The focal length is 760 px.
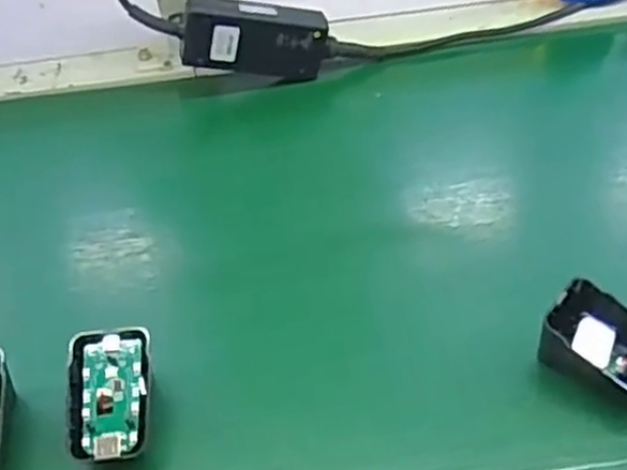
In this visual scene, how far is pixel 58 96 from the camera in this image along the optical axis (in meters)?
0.673

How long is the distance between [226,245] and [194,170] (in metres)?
0.071

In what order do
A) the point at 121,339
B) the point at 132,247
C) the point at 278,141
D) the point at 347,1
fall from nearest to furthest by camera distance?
the point at 121,339, the point at 132,247, the point at 278,141, the point at 347,1

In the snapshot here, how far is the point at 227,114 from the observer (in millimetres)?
667

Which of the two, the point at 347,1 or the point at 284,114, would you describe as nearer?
the point at 284,114

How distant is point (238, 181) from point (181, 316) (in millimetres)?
129

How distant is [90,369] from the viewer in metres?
0.408

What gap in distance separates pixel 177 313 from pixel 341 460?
0.540ft

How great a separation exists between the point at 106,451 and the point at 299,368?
8.81 inches

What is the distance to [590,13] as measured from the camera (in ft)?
2.188

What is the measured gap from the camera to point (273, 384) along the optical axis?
57.2 centimetres

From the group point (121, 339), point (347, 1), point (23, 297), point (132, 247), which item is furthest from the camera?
point (347, 1)

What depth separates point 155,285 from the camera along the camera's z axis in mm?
579

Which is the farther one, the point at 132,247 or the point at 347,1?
the point at 347,1

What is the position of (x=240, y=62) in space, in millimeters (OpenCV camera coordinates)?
(-59, -140, 613)

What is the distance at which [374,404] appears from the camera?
0.579m

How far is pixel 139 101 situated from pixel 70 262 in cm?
18.3

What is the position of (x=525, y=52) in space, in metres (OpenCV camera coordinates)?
(0.188, -0.162, 0.677)

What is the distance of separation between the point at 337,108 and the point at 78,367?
353 mm

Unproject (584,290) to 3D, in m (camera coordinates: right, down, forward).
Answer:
(0.147, 0.030, 0.414)

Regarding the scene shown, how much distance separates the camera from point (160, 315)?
56.7 centimetres

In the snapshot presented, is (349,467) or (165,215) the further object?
(165,215)

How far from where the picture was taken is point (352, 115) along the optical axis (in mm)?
666
